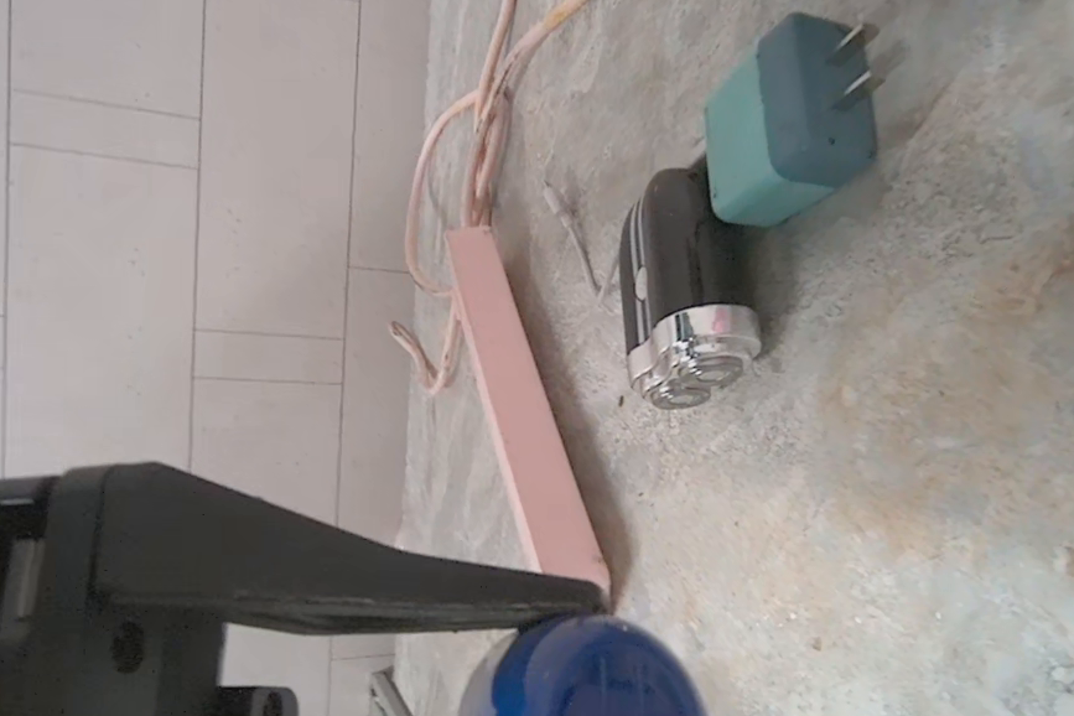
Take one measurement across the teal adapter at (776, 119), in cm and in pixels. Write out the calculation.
Actual size ≈ 5.0 cm
Edges: (705, 124), (873, 114)
Size in the image = √((873 − 705)² + (124 − 114)²) = 168 px
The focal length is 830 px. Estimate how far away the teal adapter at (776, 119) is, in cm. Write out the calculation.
Depth = focal length × actual size ÷ size in the image = 830 × 5.0 ÷ 168 = 24.7 cm
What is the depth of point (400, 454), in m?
0.769
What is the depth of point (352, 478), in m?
0.753
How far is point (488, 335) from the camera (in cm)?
43.3
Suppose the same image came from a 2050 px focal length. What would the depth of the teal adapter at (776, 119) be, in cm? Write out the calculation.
Depth = focal length × actual size ÷ size in the image = 2050 × 5.0 ÷ 168 = 61.0 cm
